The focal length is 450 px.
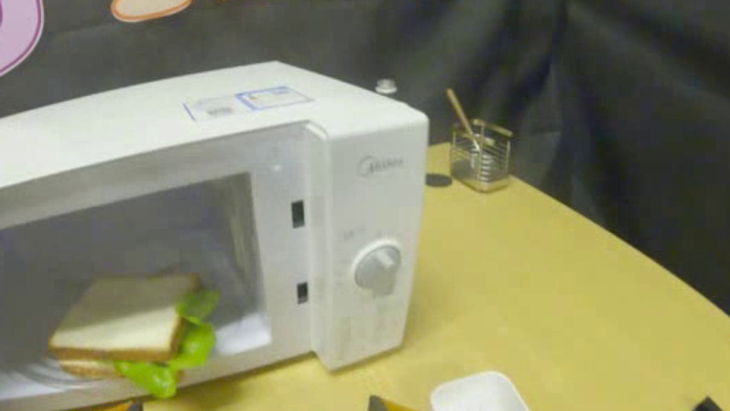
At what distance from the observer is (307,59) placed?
0.683 meters

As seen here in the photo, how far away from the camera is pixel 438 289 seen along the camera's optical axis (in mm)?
501

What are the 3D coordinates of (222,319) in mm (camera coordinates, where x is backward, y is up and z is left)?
(-374, -120, 128)

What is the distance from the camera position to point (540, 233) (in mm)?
619

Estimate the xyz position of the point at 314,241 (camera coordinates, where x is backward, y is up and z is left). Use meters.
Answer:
(-0.312, -0.030, 0.036)

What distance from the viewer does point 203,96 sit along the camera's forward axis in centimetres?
34.7

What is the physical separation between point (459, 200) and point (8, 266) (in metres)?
0.654

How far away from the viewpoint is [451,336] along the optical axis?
43.2cm

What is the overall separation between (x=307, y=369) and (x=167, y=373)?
0.143 meters

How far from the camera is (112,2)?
48.3cm

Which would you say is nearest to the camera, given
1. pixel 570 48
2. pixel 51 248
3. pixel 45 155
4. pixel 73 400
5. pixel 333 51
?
pixel 45 155

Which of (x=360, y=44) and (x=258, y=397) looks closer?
(x=258, y=397)

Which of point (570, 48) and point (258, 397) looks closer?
point (258, 397)

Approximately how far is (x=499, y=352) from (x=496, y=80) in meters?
0.694

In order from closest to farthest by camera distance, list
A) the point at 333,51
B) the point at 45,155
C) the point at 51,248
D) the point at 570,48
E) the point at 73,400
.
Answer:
the point at 45,155 < the point at 73,400 < the point at 51,248 < the point at 333,51 < the point at 570,48

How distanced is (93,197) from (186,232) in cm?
28.6

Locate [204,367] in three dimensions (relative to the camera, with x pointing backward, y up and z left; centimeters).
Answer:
(-33.8, -16.2, 13.3)

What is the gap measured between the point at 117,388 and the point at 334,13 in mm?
675

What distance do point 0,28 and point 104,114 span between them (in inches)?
14.31

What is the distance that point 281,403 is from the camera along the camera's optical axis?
1.128 feet

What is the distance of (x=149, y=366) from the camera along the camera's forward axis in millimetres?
283

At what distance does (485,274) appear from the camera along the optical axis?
1.736 feet

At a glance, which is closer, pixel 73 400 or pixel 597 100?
pixel 73 400
